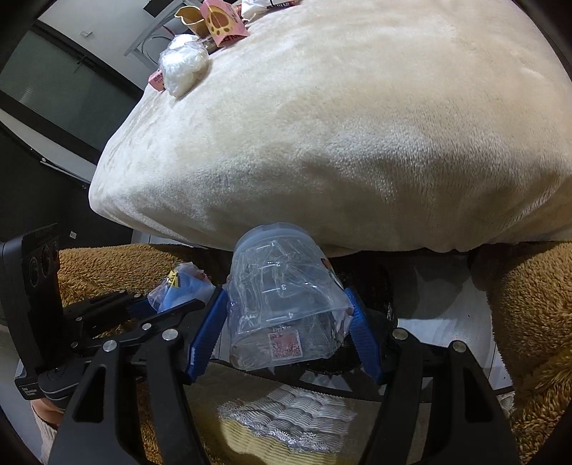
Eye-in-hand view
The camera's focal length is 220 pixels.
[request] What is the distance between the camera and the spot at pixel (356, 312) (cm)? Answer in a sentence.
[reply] The spot at pixel (356, 312) sits 9.4 cm from the camera.
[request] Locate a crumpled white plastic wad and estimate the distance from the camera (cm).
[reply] (184, 68), 13.7 cm
